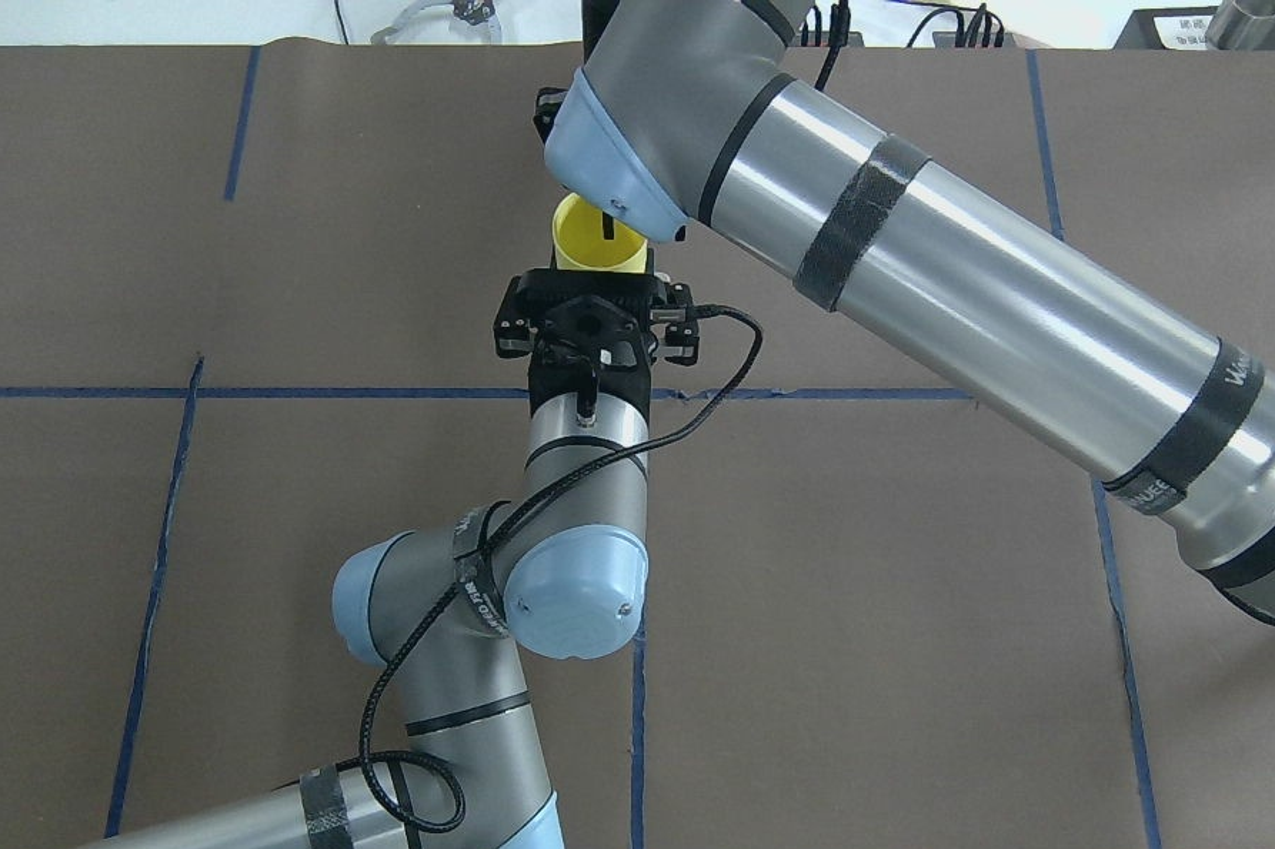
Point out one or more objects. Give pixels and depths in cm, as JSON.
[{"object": "yellow plastic cup", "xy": [581, 244], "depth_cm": 73.9}, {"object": "silver metal cup", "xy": [1235, 24], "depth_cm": 107.7}]
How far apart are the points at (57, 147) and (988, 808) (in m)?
1.056
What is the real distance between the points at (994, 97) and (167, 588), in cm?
91.6
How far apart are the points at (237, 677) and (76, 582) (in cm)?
16.5
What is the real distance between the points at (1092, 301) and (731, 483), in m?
0.477
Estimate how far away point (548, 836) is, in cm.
58.3
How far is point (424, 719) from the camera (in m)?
0.576
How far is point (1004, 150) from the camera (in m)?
0.995
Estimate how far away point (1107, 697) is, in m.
0.803
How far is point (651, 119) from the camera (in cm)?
43.2
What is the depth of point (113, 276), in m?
0.936
